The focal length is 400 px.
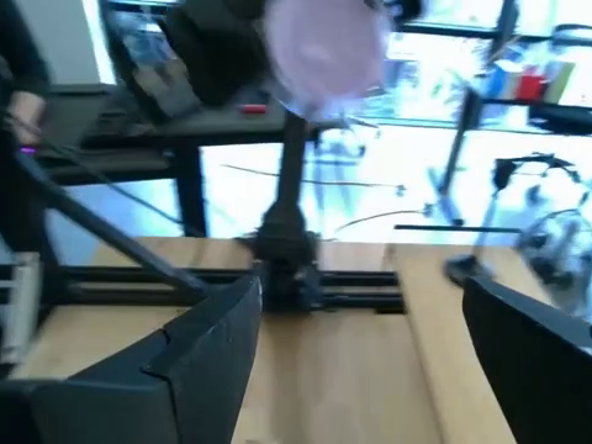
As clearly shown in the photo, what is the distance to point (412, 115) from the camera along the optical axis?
3.738 metres

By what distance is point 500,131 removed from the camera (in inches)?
141.68

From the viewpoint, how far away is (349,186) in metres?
2.751

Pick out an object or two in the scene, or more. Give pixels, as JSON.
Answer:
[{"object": "jar", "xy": [324, 51]}]

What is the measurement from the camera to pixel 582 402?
0.197 feet

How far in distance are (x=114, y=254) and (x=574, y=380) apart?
806mm

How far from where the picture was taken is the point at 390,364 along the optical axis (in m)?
0.589

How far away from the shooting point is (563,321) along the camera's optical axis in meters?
0.072

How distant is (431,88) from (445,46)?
374 mm

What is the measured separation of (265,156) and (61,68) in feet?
5.390

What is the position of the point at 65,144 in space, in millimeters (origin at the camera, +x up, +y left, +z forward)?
(181, 537, 983)

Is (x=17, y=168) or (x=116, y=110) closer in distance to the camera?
(x=17, y=168)

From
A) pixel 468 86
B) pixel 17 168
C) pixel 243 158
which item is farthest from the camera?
pixel 243 158

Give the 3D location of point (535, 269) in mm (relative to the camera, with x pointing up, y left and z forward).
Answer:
(-196, -991, 1558)

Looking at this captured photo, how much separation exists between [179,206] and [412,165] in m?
2.374

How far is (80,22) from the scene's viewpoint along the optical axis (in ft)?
9.740

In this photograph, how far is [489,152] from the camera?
3368mm

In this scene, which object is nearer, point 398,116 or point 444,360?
point 444,360
